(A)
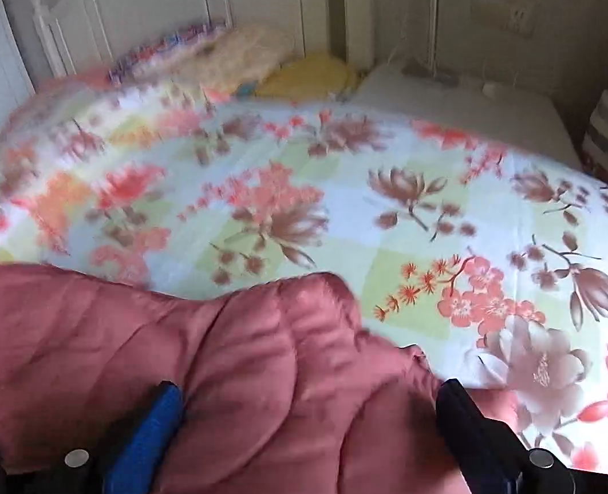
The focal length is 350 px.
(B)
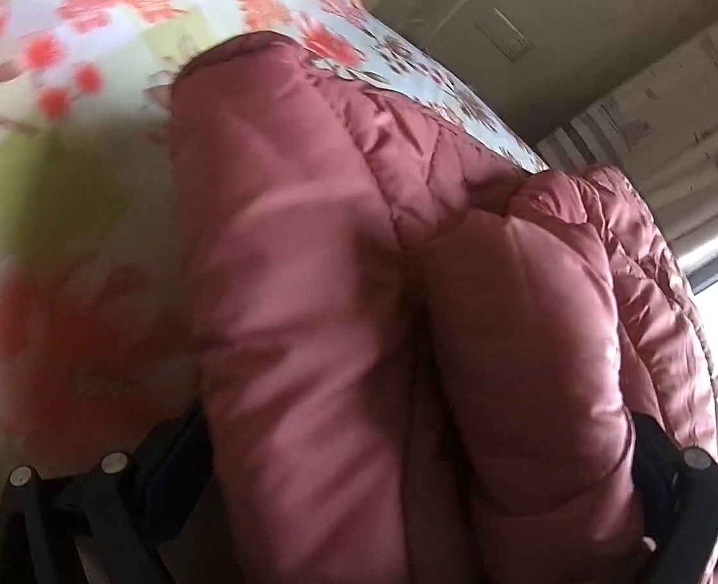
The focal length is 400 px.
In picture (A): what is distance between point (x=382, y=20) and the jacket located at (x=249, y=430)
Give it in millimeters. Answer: 1051
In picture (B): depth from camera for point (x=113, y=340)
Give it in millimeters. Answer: 106
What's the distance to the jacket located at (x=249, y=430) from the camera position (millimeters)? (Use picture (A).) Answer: 96
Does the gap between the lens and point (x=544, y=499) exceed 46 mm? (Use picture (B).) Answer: Yes.
